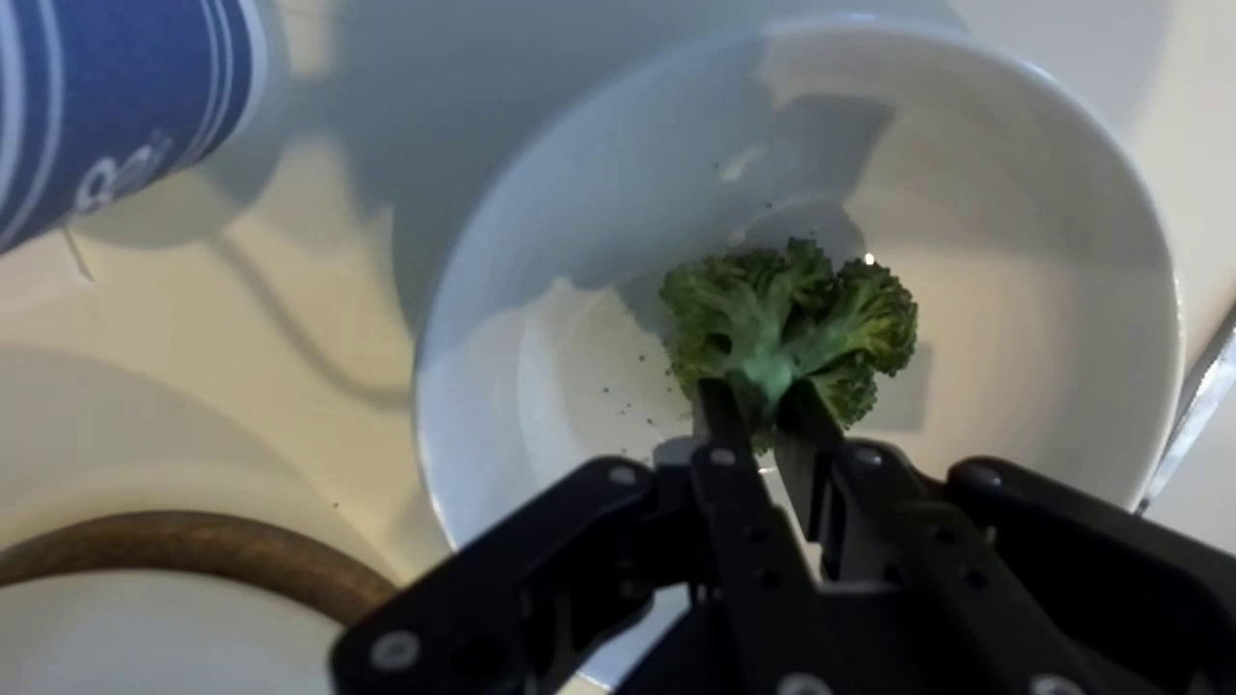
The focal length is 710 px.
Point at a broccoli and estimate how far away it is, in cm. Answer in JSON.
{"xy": [792, 323], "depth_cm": 17.5}
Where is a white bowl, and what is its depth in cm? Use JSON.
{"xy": [1043, 281], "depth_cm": 18.4}
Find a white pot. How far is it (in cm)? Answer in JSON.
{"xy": [165, 637], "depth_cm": 17.7}
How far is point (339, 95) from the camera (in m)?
0.184
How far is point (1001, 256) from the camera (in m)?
0.189
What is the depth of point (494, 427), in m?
0.179
